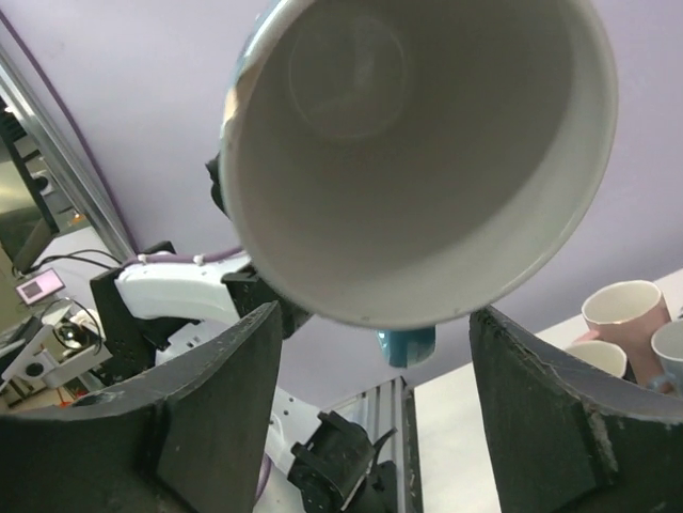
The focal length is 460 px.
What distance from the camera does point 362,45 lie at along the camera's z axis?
0.524 feet

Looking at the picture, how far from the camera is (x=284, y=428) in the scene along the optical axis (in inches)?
19.09

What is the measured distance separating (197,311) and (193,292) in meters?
0.020

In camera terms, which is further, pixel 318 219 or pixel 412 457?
pixel 412 457

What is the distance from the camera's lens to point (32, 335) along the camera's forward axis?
0.734m

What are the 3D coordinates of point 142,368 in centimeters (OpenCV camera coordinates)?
(-21.7, 12.2, 52.3)

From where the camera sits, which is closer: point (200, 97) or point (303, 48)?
point (303, 48)

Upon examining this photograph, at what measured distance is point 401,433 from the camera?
66.1cm

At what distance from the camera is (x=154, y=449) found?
0.067 metres

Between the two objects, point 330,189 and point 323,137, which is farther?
point 323,137

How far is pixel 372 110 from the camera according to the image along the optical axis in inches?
6.72

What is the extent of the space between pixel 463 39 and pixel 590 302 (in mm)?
478

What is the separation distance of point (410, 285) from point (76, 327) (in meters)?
0.759

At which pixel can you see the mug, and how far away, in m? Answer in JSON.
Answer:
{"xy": [410, 160], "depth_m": 0.155}

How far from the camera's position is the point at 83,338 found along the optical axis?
2.445 ft

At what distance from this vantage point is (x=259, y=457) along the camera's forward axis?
0.122 meters

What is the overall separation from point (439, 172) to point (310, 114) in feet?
0.188

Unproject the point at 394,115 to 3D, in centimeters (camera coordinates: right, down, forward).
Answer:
(2.0, -5.2, 17.1)
